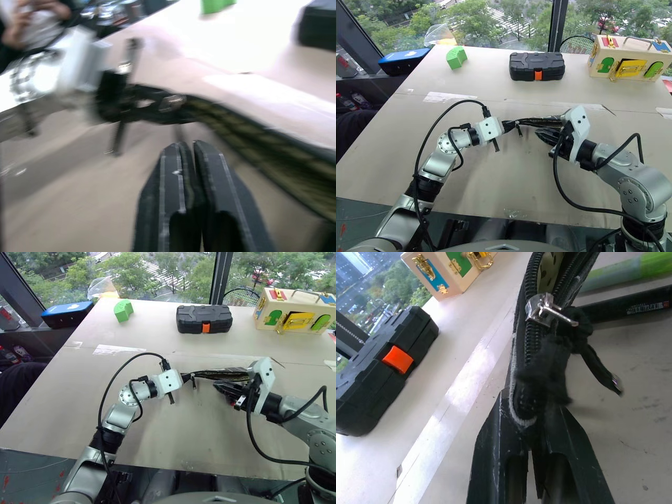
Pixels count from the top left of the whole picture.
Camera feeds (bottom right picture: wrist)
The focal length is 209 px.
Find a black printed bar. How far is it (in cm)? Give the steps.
Location: (636, 303)
Endpoints: (625, 295), (629, 315)
Size in pixels = sqrt((629 - 625)**2 + (315 - 295)**2) = 20 px
Physical size ~ 1.5 cm
Depth = focal length * physical size / size in pixels = 209 * 1.5 / 20 = 15.7 cm
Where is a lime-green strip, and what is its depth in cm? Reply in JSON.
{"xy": [630, 265], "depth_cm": 18.8}
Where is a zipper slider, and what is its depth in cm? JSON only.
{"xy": [542, 307], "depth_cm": 7.5}
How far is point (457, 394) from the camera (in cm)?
22.2
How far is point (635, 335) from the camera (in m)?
0.15
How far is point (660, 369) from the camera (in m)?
0.13
